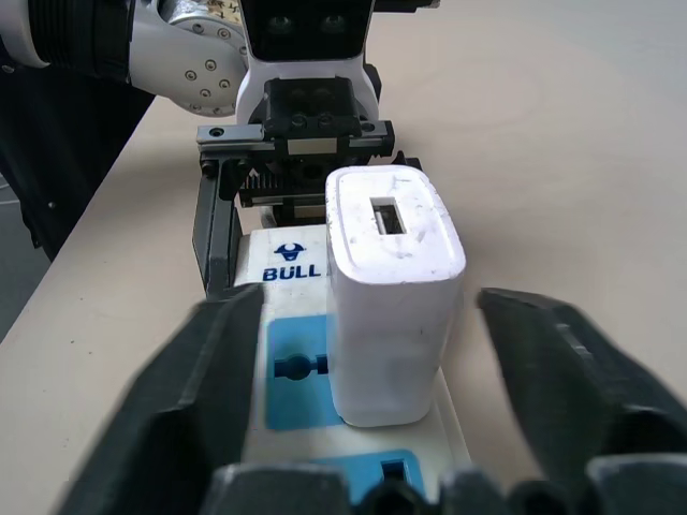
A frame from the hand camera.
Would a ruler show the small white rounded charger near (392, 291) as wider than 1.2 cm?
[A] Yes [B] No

[A] Yes

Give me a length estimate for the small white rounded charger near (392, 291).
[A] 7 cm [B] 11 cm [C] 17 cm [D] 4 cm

[A] 7 cm

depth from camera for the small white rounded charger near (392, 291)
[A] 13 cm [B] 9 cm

[B] 9 cm

